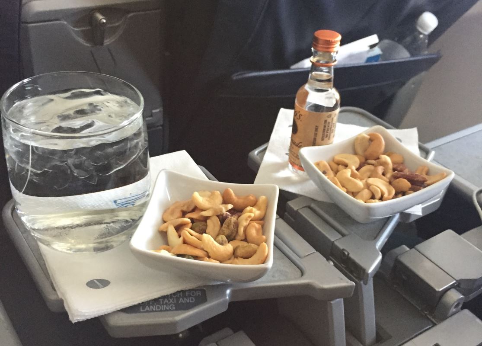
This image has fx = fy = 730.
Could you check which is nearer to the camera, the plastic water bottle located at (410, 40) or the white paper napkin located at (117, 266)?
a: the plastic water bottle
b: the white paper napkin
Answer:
b
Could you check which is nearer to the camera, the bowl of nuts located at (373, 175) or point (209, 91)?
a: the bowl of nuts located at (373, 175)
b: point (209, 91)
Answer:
a
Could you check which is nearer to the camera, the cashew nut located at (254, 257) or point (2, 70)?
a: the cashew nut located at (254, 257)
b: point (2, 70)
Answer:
a
